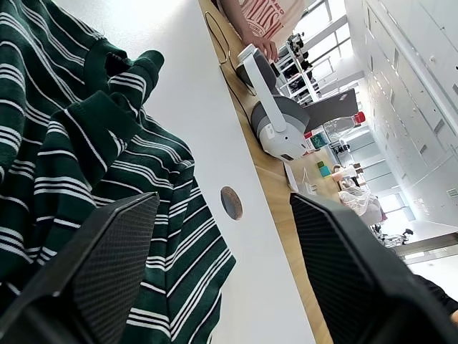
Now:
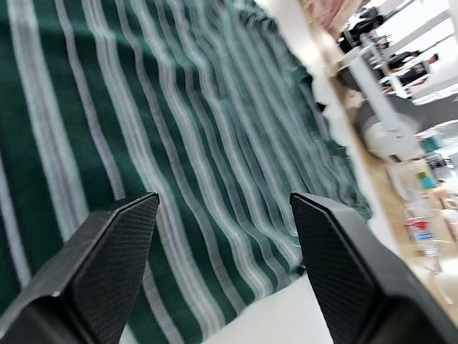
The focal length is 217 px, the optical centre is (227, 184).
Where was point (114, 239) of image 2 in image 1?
on the gripper
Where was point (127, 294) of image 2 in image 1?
on the gripper
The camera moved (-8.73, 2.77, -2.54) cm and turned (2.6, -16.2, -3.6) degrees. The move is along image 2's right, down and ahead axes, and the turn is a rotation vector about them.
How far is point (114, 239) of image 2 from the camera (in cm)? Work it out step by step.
Match in image 1: it moves with the camera, so can't triangulate
Depth by eye ≈ 6.5 cm
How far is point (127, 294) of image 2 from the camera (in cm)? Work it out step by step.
Match in image 1: it moves with the camera, so can't triangulate
Depth by eye ≈ 7.3 cm
